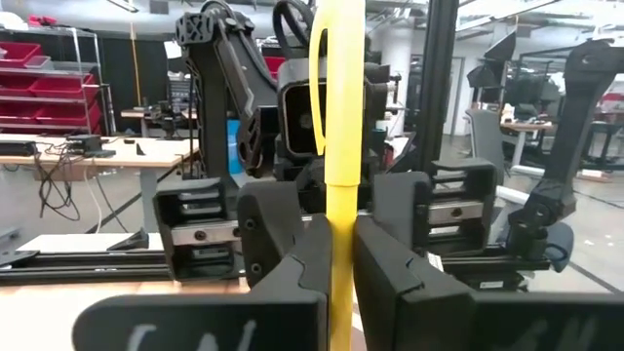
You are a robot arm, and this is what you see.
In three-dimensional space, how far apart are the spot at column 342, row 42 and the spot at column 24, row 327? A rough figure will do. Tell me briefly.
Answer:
About 58 cm, straight-line.
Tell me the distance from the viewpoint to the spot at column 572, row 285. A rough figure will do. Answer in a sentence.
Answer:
The depth is 202 cm.
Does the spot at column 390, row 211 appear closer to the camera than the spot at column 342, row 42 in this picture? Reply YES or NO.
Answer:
NO
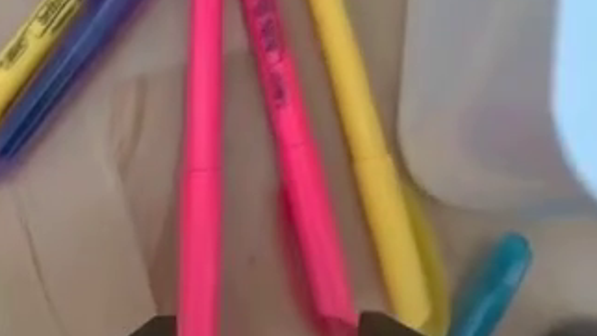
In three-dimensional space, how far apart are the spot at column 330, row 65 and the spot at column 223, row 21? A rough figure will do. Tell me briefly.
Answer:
About 3 cm, straight-line.
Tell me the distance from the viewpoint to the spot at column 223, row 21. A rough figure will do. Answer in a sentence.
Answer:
The depth is 18 cm.
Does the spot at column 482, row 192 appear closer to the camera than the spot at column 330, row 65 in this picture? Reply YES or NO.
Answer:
YES
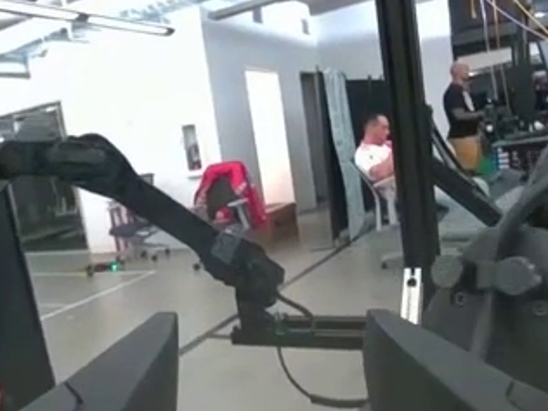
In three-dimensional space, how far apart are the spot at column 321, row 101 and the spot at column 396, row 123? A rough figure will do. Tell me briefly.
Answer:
About 491 cm, straight-line.
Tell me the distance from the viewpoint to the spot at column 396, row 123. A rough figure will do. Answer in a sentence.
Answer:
The depth is 66 cm.
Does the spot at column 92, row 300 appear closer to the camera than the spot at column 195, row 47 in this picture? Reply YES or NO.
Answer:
YES
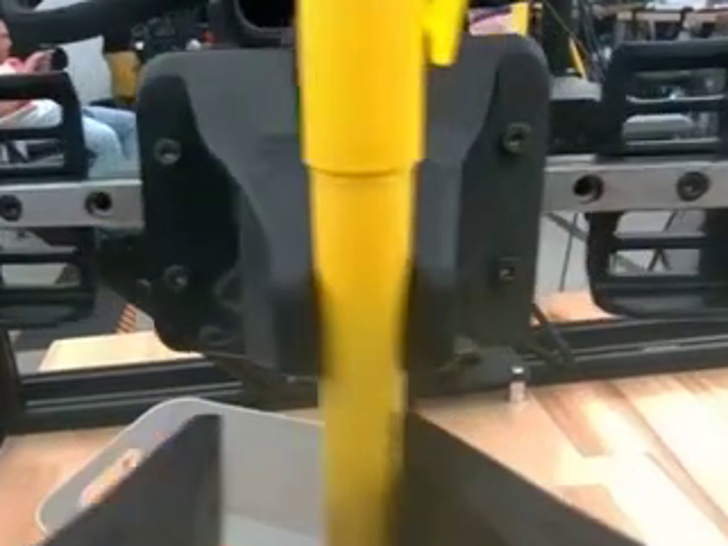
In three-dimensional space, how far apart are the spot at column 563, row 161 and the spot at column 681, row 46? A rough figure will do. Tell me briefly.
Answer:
About 3 cm, straight-line.
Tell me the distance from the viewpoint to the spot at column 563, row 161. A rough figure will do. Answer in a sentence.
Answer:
The depth is 17 cm.
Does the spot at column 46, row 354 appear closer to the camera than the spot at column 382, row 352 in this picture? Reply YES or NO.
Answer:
NO
